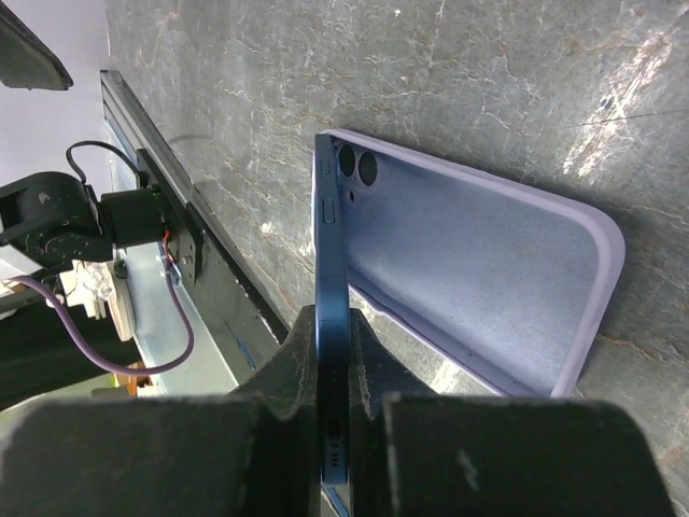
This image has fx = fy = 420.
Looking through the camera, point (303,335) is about 11.4cm away.
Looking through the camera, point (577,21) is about 12.2cm away.
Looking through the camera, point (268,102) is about 26.9cm away.
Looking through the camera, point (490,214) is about 15.5cm away.
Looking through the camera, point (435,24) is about 15.9cm away.
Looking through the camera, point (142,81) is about 48.0cm away.
